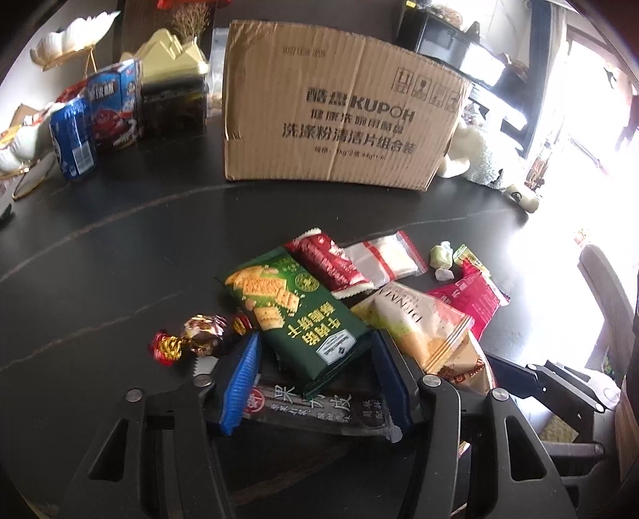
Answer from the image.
In camera coordinates, point 301,324 has a depth of 117 mm.
Between point 328,194 and point 476,137, the one that lies farther from the camera is point 476,137.
The estimated depth of point 353,276 from the camera is 148 mm.
Straight-line distance, point 328,194 to point 353,276: 114 mm.
Point 320,186 lies at roughly 236 mm from the camera.
The range from the camera to point 258,249 is 172 mm.
Point 337,331 sits 117 mm from the camera.
